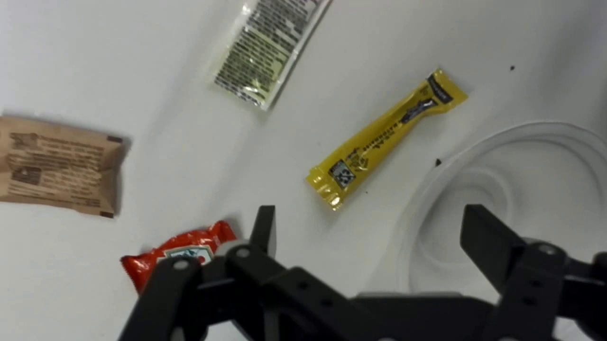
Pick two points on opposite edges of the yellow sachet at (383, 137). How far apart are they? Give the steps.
Real span ≈ 10.9 cm
Endpoints: (319, 193), (451, 80)
Span in the image = √((451 − 319)² + (193 − 80)²) = 174 px
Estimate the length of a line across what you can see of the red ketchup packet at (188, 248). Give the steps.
Real span ≈ 6.5 cm
Endpoints: (129, 276), (231, 229)
Span in the image = √((231 − 129)² + (276 − 229)²) = 112 px
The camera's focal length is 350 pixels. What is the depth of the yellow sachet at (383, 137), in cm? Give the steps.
Distance = focal length × real span ÷ span in the image = 350 × 10.9 ÷ 174 = 21.9 cm
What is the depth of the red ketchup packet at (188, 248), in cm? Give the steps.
Distance = focal length × real span ÷ span in the image = 350 × 6.5 ÷ 112 = 20.3 cm
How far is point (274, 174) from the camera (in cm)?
21.4
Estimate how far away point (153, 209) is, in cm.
20.5
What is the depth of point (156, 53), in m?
0.180
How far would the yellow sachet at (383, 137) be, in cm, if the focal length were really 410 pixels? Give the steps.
Distance = focal length × real span ÷ span in the image = 410 × 10.9 ÷ 174 = 25.7 cm
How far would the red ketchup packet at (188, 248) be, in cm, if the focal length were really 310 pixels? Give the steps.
Distance = focal length × real span ÷ span in the image = 310 × 6.5 ÷ 112 = 18.0 cm
